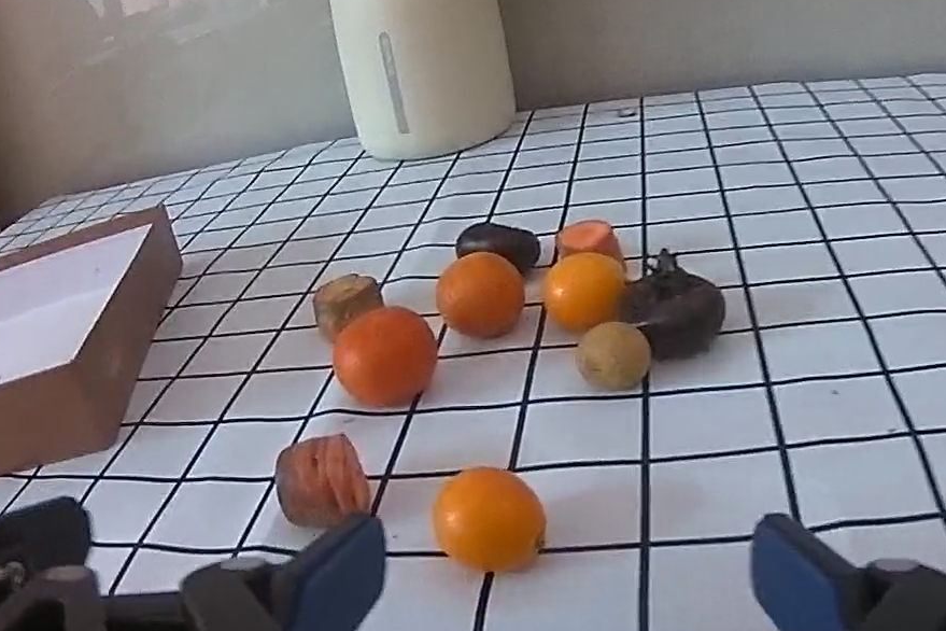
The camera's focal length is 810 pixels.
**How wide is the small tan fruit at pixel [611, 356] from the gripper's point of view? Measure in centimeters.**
approximately 2.8 centimetres

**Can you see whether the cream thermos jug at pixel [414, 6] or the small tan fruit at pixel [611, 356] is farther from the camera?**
the cream thermos jug

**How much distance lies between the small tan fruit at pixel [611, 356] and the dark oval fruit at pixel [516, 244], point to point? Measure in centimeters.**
approximately 11.2 centimetres

